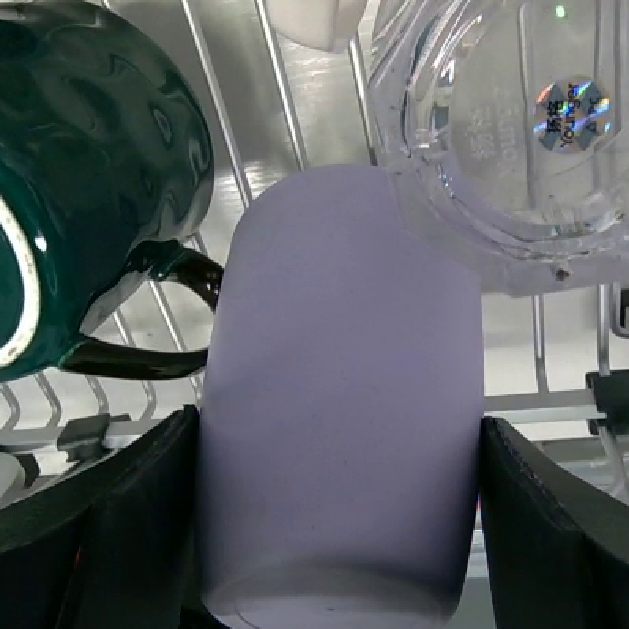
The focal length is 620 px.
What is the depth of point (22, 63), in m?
0.140
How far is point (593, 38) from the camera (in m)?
0.099
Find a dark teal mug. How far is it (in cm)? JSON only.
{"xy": [41, 164], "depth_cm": 13.2}
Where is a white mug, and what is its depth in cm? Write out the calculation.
Pixel: (314, 7)
Opposite edges: (268, 11), (363, 11)
Span in pixels = 363 - 268 = 95 px
Real span: about 1.9 cm
Depth = focal length * real span / span in pixels = 620 * 1.9 / 95 = 12.4 cm
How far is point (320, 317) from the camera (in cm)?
13.1
